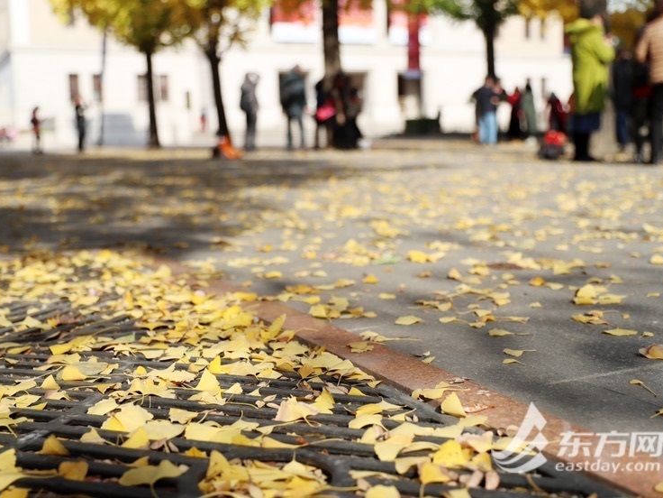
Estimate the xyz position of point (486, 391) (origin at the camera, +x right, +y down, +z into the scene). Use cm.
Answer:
(50, 46, 288)

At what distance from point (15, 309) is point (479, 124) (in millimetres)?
19761

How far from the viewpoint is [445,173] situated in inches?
522

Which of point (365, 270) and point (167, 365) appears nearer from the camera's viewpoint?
point (167, 365)

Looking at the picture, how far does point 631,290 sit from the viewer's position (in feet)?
14.6

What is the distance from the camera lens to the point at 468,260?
18.1 feet

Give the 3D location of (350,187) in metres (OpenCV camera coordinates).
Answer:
(0.25, -0.80, 11.53)

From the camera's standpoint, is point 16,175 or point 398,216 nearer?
point 398,216

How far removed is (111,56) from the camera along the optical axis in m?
47.7

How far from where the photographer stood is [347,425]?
8.69 ft

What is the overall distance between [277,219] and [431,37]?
49.0m

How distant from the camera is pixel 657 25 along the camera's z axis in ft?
38.2

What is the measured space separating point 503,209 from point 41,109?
41.6 meters

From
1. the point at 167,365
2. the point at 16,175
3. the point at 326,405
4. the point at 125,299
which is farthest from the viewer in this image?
the point at 16,175

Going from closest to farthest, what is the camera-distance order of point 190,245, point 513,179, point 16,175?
point 190,245 < point 513,179 < point 16,175

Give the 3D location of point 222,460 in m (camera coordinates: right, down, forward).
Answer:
(-0.28, 0.54, 2.29)

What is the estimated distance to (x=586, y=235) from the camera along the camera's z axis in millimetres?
6345

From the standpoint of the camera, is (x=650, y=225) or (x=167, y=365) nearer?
(x=167, y=365)

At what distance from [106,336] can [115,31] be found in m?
27.7

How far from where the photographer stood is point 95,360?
351 centimetres

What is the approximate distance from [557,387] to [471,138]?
1009 inches

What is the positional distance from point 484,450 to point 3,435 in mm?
1416

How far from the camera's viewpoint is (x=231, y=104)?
49878mm
